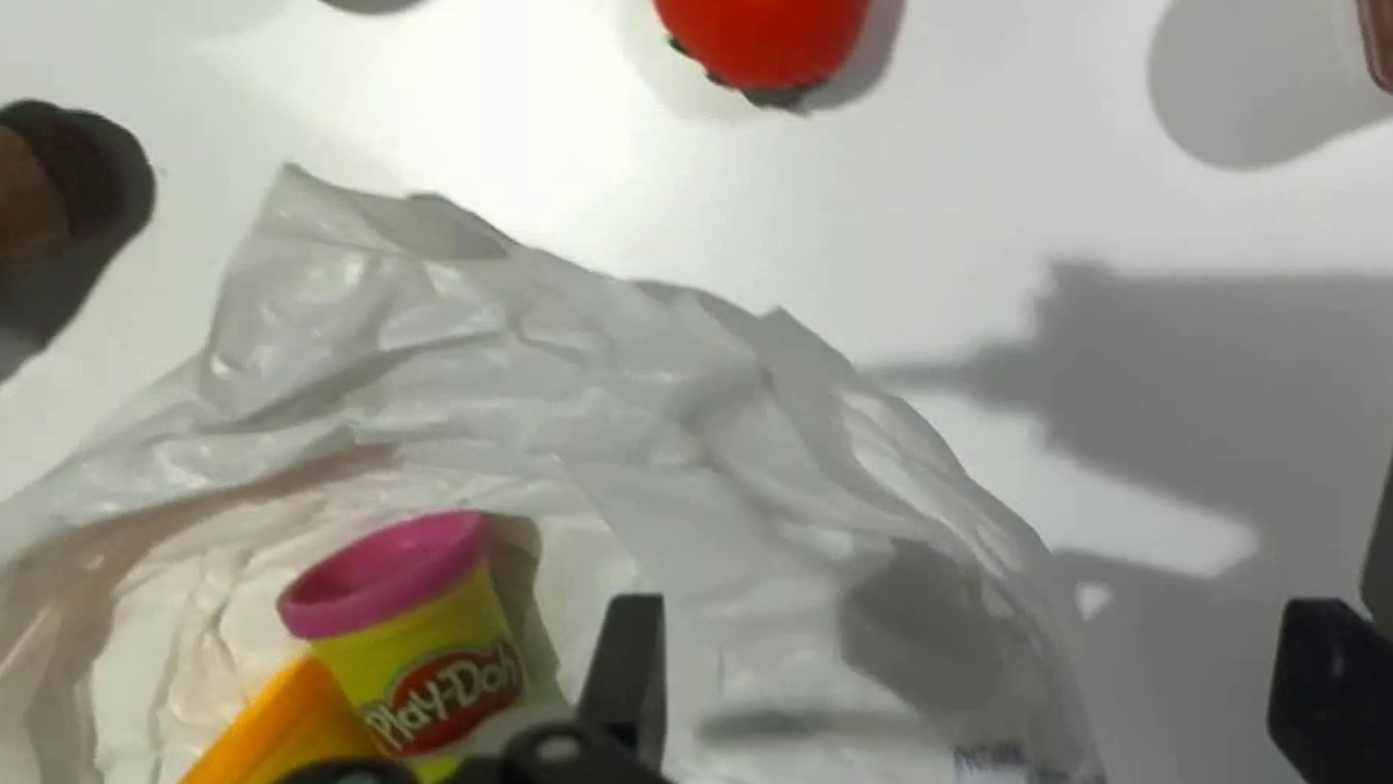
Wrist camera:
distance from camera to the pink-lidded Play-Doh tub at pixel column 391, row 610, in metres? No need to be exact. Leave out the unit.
0.25
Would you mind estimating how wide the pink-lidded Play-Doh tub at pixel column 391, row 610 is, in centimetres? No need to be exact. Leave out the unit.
4
